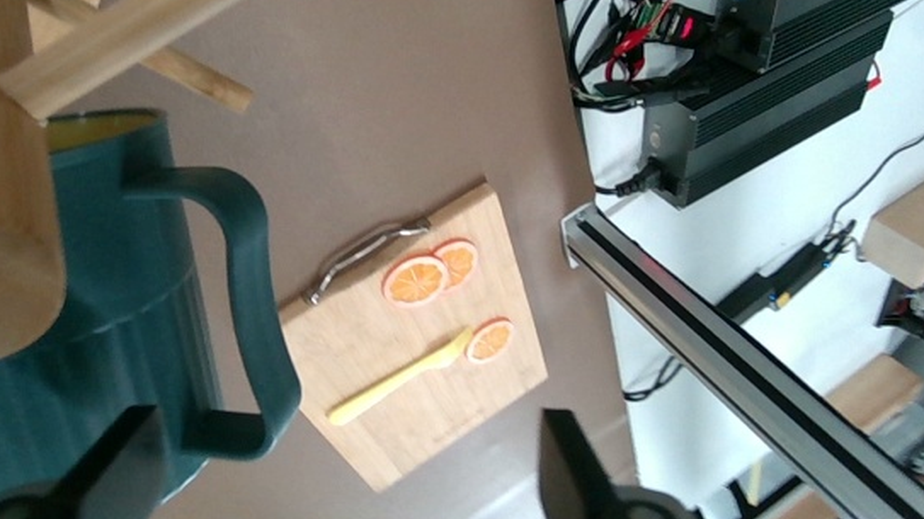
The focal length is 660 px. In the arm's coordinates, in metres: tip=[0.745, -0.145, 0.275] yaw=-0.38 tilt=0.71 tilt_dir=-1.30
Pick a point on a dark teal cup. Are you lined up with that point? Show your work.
Dark teal cup: pixel (2, 426)
Going straight down, the gripper lands at: (138, 50)
Error right in the image: about -0.071 m
Error up in the image: about 0.021 m (measured parallel to the ground, though from here the point appears below the landing spot)
Image right, in the arm's axes = (cos(yaw), sin(yaw)) = (cos(-0.38), sin(-0.38)) = (0.929, -0.371)
Image up, in the arm's axes = (-sin(yaw), cos(yaw)) = (0.371, 0.929)
Move = error right * image right + error up * image up = -0.071 * (0.929, -0.371) + 0.021 * (0.371, 0.929) = (-0.058, 0.046) m
Goal = tip + move = (0.745, -0.145) + (-0.058, 0.046) = (0.687, -0.099) m
Length of the move = sqrt((-0.058)^2 + 0.046^2) = 0.074 m
Lined up (within 0.02 m)? 0.074 >= 0.02, so no
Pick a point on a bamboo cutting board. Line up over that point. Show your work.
Bamboo cutting board: pixel (354, 337)
Going straight down, the gripper lands at: (138, 50)
Error right in the image: about 0.114 m
Error up in the image: about -0.283 m
Image right, in the arm's axes = (cos(yaw), sin(yaw)) = (cos(-0.38), sin(-0.38)) = (0.929, -0.371)
Image up, in the arm's axes = (-sin(yaw), cos(yaw)) = (0.371, 0.929)
Move = error right * image right + error up * image up = 0.114 * (0.929, -0.371) + (-0.283) * (0.371, 0.929) = (0.001, -0.305) m
Goal = tip + move = (0.745, -0.145) + (0.001, -0.305) = (0.746, -0.450) m
Length of the move = sqrt(0.001^2 + (-0.305)^2) = 0.305 m
Lined up before the move (within 0.02 m)? 0.305 >= 0.02, so no
